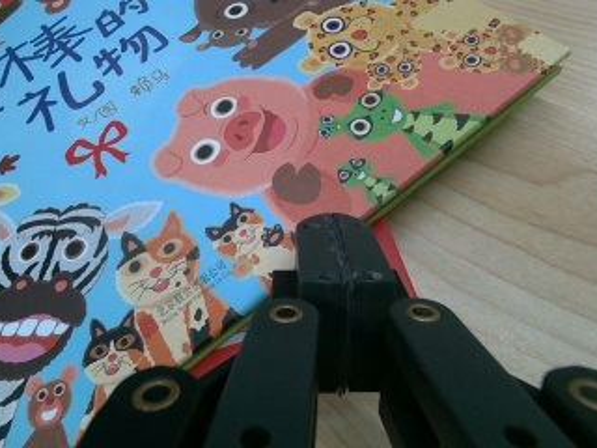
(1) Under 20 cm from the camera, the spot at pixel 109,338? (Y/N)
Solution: Y
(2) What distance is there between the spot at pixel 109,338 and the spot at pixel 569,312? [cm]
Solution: 12.1
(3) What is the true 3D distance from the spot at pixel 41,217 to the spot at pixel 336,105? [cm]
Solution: 10.0
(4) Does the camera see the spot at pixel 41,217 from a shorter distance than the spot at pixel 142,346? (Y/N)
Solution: N
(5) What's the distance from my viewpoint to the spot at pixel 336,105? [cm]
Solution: 12.7
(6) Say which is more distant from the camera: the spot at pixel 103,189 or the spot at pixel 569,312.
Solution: spot at pixel 103,189
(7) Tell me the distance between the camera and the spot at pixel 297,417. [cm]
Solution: 4.9
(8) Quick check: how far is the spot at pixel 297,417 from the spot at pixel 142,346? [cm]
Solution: 6.6
